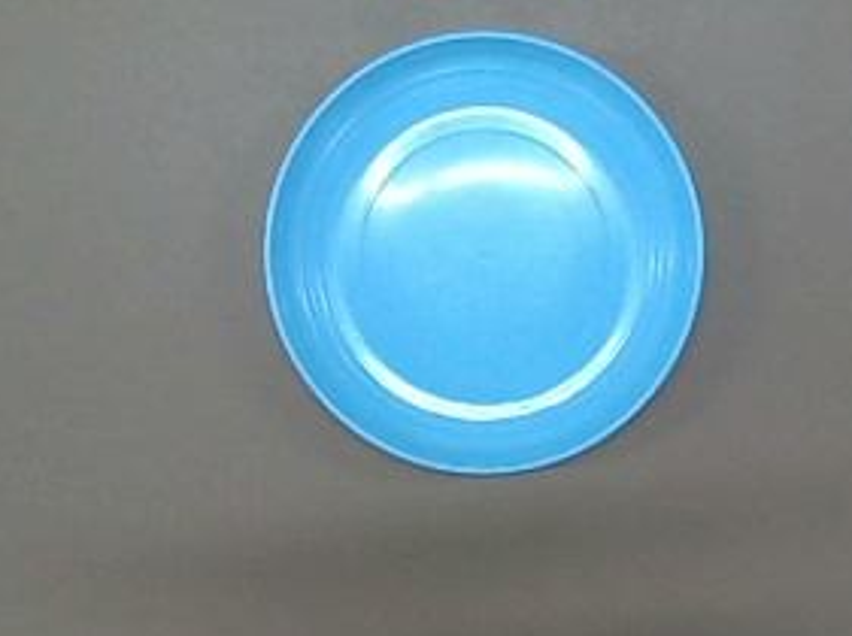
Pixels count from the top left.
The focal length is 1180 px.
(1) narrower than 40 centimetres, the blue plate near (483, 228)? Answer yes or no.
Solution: yes
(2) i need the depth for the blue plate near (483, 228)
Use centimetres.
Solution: 54.4
